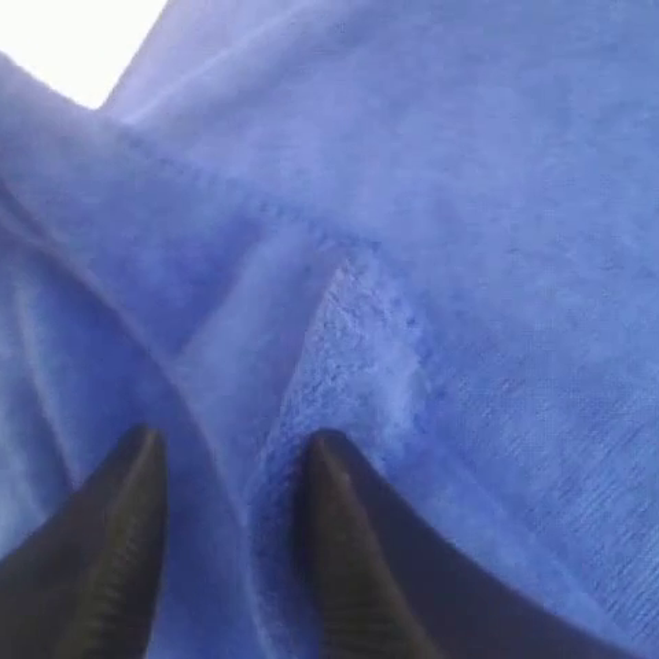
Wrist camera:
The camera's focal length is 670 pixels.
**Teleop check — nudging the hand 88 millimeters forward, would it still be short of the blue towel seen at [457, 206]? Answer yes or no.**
no

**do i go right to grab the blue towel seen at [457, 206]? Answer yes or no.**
yes

